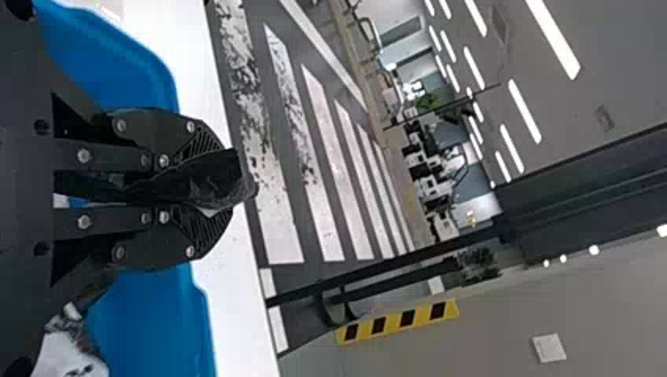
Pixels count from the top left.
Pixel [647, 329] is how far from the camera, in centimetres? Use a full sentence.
Pixel [647, 329] has a depth from the camera of 164.0 centimetres.

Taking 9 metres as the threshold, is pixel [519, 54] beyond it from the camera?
Nope.

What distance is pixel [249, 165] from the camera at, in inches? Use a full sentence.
Measured from the camera, pixel [249, 165] is 79.6 inches away.

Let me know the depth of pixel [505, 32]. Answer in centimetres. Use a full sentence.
The depth of pixel [505, 32] is 539.4 centimetres.

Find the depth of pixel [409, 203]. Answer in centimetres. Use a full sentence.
Relative to the camera, pixel [409, 203] sits at a depth of 740.3 centimetres.

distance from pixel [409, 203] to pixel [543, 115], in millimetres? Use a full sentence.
The vector from pixel [409, 203] to pixel [543, 115] has a length of 3073 millimetres.

